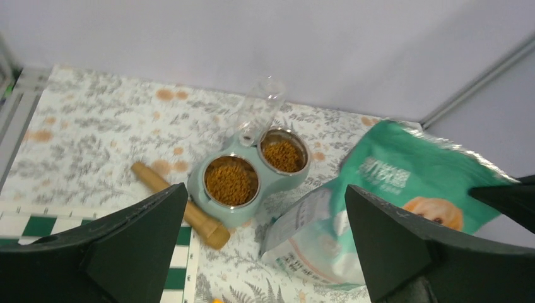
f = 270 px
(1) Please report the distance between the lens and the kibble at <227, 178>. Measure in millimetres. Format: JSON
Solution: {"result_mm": 565}
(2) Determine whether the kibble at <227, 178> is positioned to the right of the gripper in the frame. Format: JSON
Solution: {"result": false}
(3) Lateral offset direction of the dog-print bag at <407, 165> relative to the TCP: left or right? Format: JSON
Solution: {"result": "right"}
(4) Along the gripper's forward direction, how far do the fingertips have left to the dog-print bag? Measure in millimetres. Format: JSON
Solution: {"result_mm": 115}
